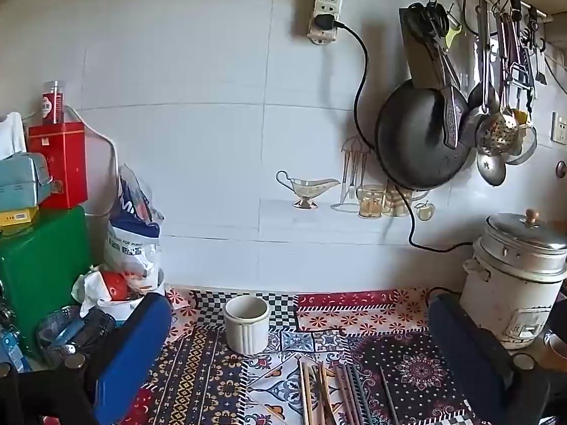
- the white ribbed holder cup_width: 0.084 m
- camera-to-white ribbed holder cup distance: 0.539 m
